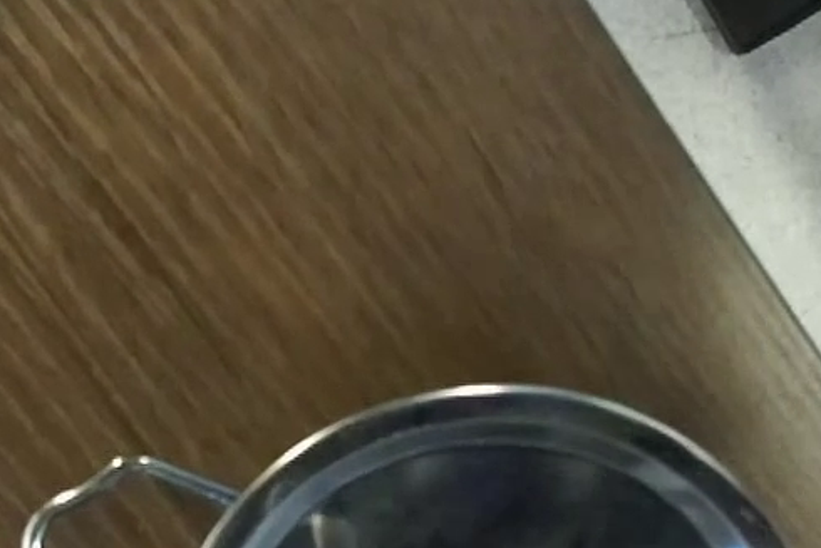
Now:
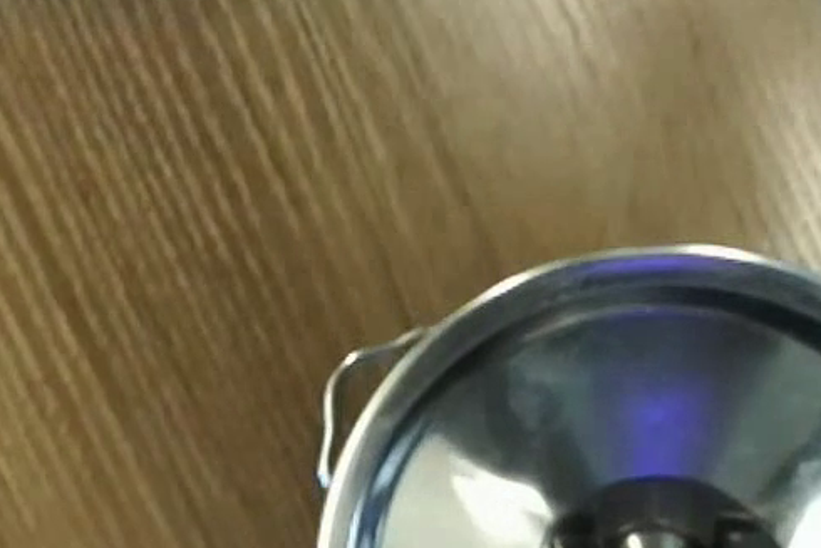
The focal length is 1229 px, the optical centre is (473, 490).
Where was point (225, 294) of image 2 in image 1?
out of view
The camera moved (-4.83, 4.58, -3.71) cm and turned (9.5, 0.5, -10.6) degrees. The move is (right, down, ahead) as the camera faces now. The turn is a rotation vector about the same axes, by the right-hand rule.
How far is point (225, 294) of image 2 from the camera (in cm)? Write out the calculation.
Same point in image 1: out of view, so can't triangulate
Depth by eye ≈ 24.3 cm
